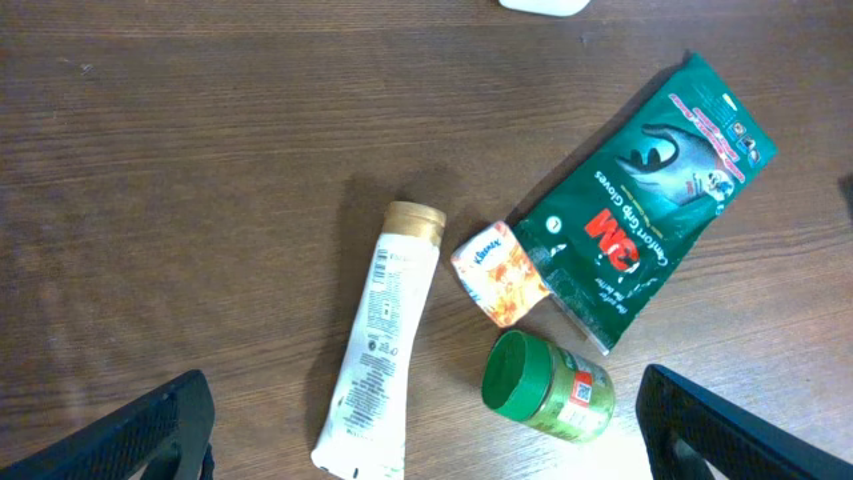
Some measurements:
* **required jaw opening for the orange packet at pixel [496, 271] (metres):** 0.057
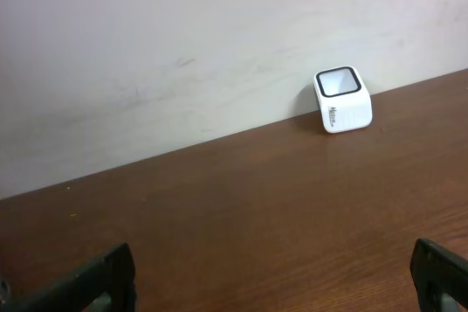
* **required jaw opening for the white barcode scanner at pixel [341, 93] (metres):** 0.088
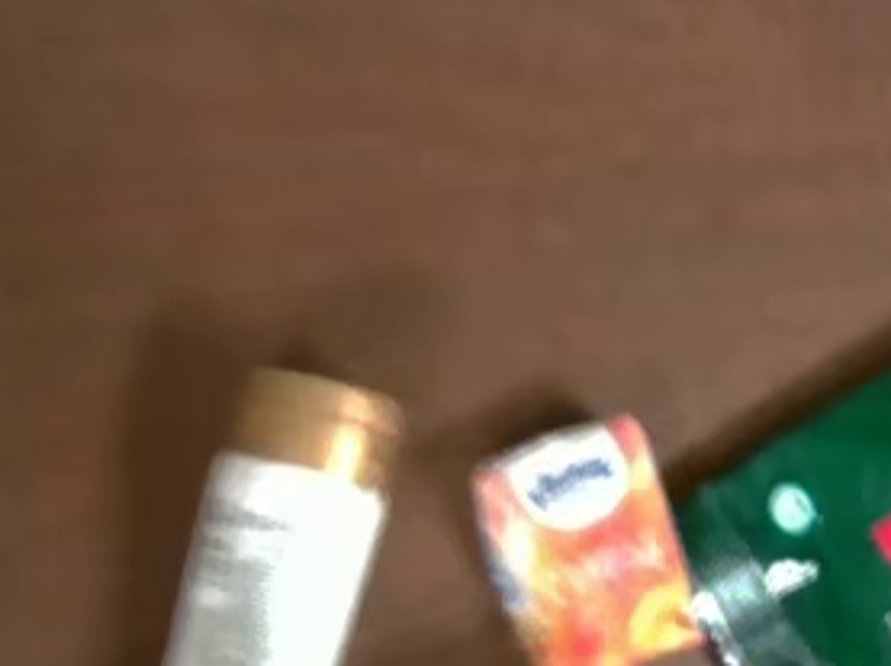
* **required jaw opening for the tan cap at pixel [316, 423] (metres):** 0.024
